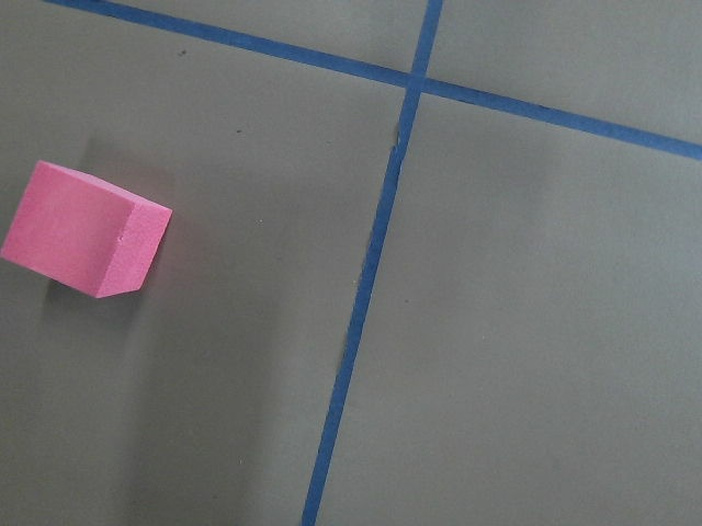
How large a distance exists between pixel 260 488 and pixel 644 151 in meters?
0.35

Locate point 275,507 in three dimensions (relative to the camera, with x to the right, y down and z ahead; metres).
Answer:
(-0.053, 0.171, 0.351)

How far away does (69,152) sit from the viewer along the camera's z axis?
346 mm

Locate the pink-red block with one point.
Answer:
[86,230]

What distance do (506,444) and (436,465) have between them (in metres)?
0.05

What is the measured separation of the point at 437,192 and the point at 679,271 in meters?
0.18

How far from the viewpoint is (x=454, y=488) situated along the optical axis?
0.35m

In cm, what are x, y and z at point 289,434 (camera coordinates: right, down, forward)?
(-4.4, 12.0, 35.0)

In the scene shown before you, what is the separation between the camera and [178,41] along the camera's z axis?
34.3cm

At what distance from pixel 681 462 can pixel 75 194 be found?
1.414ft

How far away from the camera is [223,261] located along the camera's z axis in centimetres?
34.7

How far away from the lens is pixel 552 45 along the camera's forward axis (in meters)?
0.34

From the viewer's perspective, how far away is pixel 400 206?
347 mm

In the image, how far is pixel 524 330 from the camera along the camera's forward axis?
0.35 metres

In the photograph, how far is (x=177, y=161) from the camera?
0.35m
